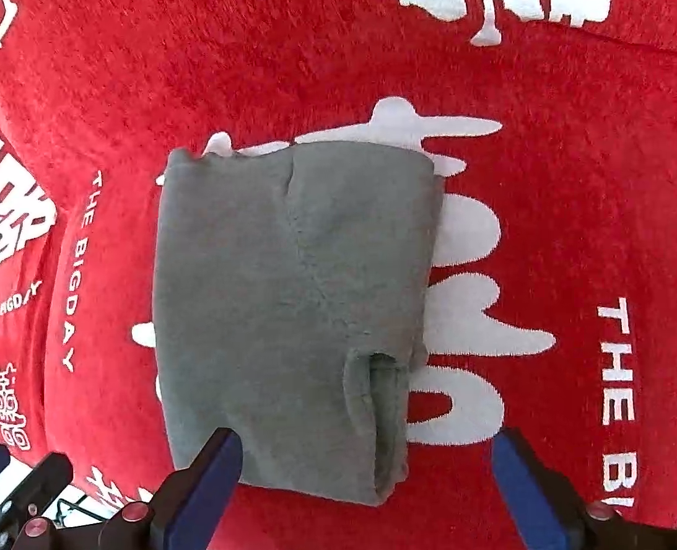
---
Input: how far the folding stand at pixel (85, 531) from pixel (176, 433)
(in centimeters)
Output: around 24.3 cm
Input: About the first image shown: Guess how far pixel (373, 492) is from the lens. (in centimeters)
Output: around 20.3 cm
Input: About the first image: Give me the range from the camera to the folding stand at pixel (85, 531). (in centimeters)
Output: around 6.3 cm
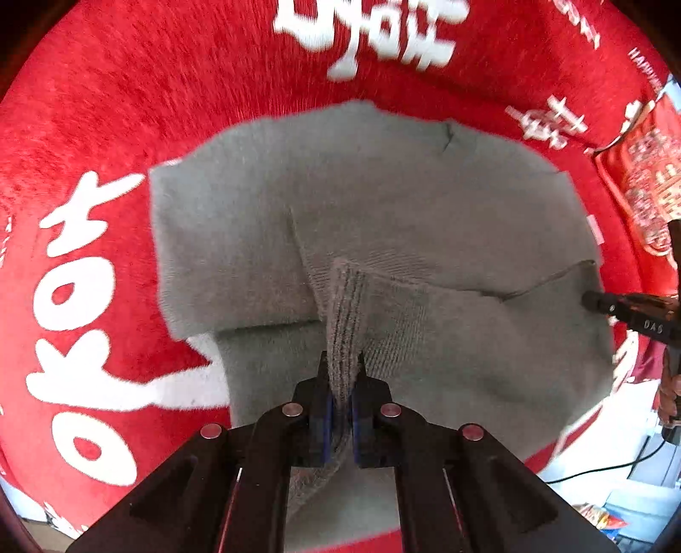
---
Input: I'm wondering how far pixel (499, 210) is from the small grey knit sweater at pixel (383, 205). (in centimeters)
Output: around 13.3 cm
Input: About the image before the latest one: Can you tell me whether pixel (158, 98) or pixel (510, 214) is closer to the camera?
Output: pixel (510, 214)
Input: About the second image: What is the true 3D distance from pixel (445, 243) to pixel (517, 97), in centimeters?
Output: around 29.8 cm
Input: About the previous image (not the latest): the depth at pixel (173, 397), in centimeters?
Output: around 28.4 cm
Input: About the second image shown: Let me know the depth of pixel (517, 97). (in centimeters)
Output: around 23.6 cm
